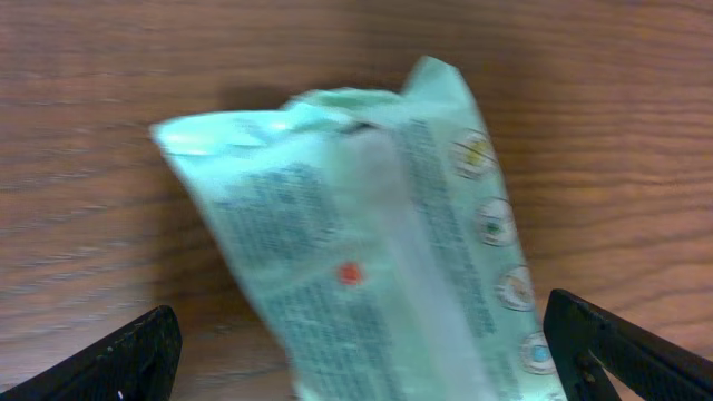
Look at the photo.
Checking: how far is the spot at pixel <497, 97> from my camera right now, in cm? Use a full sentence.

The spot at pixel <497, 97> is at a depth of 14.1 centimetres.

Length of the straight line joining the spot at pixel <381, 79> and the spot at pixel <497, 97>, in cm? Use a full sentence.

As the crow flies, the spot at pixel <381, 79> to the spot at pixel <497, 97> is 4.8 centimetres.

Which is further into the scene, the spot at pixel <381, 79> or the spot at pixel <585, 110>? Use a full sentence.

Of the spot at pixel <381, 79> and the spot at pixel <585, 110>, the more distant from the viewpoint is the spot at pixel <585, 110>.

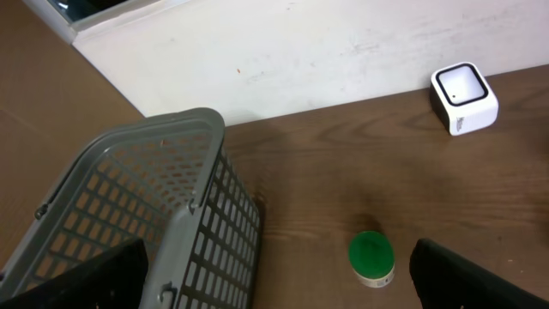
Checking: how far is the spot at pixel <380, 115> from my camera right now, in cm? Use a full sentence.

The spot at pixel <380, 115> is at a depth of 65.9 centimetres.

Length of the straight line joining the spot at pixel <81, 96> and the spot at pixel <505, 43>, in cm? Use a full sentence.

As the crow flies, the spot at pixel <81, 96> to the spot at pixel <505, 43> is 94.0 centimetres.

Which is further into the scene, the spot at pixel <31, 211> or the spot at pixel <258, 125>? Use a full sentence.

Of the spot at pixel <31, 211> and the spot at pixel <258, 125>, the more distant from the viewpoint is the spot at pixel <258, 125>.

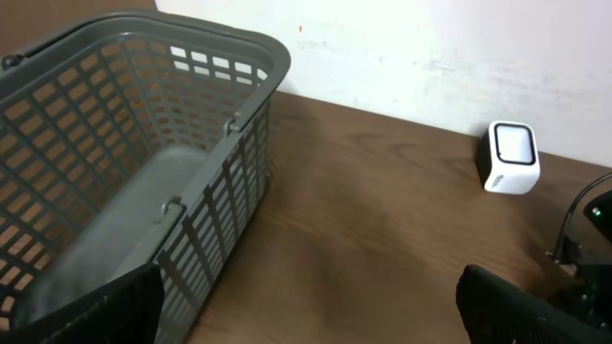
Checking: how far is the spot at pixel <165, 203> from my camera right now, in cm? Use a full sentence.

The spot at pixel <165, 203> is at a depth of 23.1 centimetres.

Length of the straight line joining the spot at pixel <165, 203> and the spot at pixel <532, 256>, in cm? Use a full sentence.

As the crow flies, the spot at pixel <165, 203> to the spot at pixel <532, 256> is 57.6 centimetres.

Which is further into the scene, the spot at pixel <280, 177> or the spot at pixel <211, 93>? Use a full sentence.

Of the spot at pixel <280, 177> and the spot at pixel <211, 93>, the more distant from the viewpoint is the spot at pixel <280, 177>.

